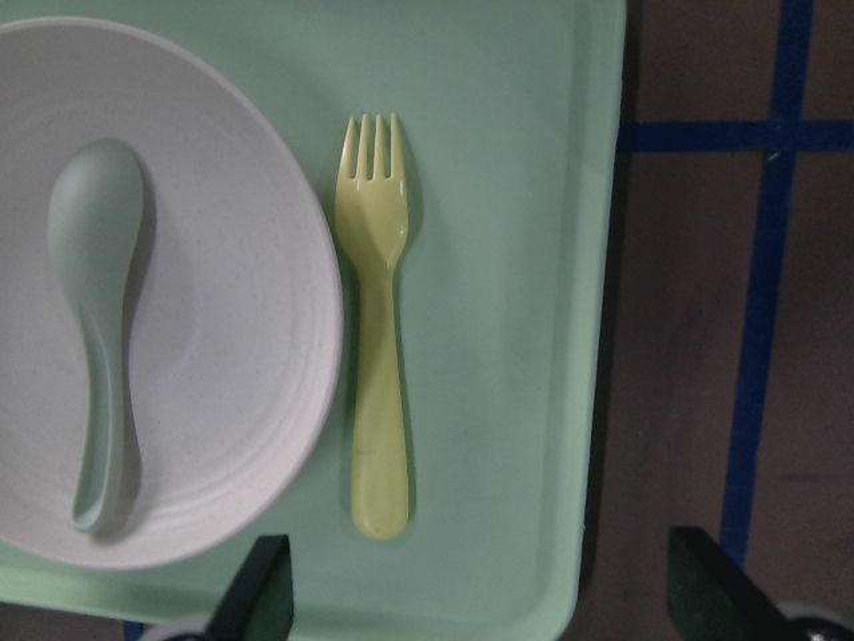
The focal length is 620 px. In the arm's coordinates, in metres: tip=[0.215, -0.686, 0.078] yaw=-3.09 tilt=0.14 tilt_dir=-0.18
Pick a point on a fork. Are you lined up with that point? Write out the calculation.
Fork: at (371, 210)
Where the gripper would land: (490, 463)
Offset right in the image ≈ -0.038 m
Offset up in the image ≈ 0.093 m
Image right, in the arm's axes = (cos(yaw), sin(yaw)) = (cos(-3.09), sin(-3.09)) = (-0.999, -0.052)
Image up, in the arm's axes = (-sin(yaw), cos(yaw)) = (0.052, -0.999)
Move = offset right × image right + offset up × image up = -0.038 × (-0.999, -0.052) + 0.093 × (0.052, -0.999) = (0.043, -0.091) m
New position = tip + move = (0.215, -0.686) + (0.043, -0.091) = (0.258, -0.777) m
Distance to move = √(0.043² + (-0.091)²) = 0.101 m
Lined up (within 0.02 m)? 0.101 ≥ 0.02, so no
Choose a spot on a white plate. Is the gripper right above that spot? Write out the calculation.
White plate: at (235, 347)
Where the gripper would land: (490, 463)
Offset right in the image ≈ -0.095 m
Offset up in the image ≈ 0.045 m
Image right, in the arm's axes = (cos(yaw), sin(yaw)) = (cos(-3.09), sin(-3.09)) = (-0.999, -0.052)
Image up, in the arm's axes = (-sin(yaw), cos(yaw)) = (0.052, -0.999)
Move = offset right × image right + offset up × image up = -0.095 × (-0.999, -0.052) + 0.045 × (0.052, -0.999) = (0.097, -0.040) m
New position = tip + move = (0.215, -0.686) + (0.097, -0.040) = (0.312, -0.726) m
Distance to move = √(0.097² + (-0.040)²) = 0.105 m
Lined up (within 0.02 m)? 0.105 ≥ 0.02, so no
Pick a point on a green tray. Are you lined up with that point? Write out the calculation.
Green tray: at (502, 87)
Where the gripper would land: (490, 463)
Offset right in the image ≈ 0.007 m
Offset up in the image ≈ 0.133 m
Image right, in the arm's axes = (cos(yaw), sin(yaw)) = (cos(-3.09), sin(-3.09)) = (-0.999, -0.052)
Image up, in the arm's axes = (-sin(yaw), cos(yaw)) = (0.052, -0.999)
Move = offset right × image right + offset up × image up = 0.007 × (-0.999, -0.052) + 0.133 × (0.052, -0.999) = (0.000, -0.133) m
New position = tip + move = (0.215, -0.686) + (0.000, -0.133) = (0.215, -0.819) m
Distance to move = √(0.000² + (-0.133)²) = 0.133 m
Lined up (within 0.02 m)? 0.133 ≥ 0.02, so no
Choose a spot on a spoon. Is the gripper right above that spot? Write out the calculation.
Spoon: at (96, 199)
Where the gripper would land: (490, 463)
Offset right in the image ≈ -0.136 m
Offset up in the image ≈ 0.100 m
Image right, in the arm's axes = (cos(yaw), sin(yaw)) = (cos(-3.09), sin(-3.09)) = (-0.999, -0.052)
Image up, in the arm's axes = (-sin(yaw), cos(yaw)) = (0.052, -0.999)
Move = offset right × image right + offset up × image up = -0.136 × (-0.999, -0.052) + 0.100 × (0.052, -0.999) = (0.141, -0.093) m
New position = tip + move = (0.215, -0.686) + (0.141, -0.093) = (0.356, -0.779) m
Distance to move = √(0.141² + (-0.093)²) = 0.169 m
Lined up (within 0.02 m)? 0.169 ≥ 0.02, so no
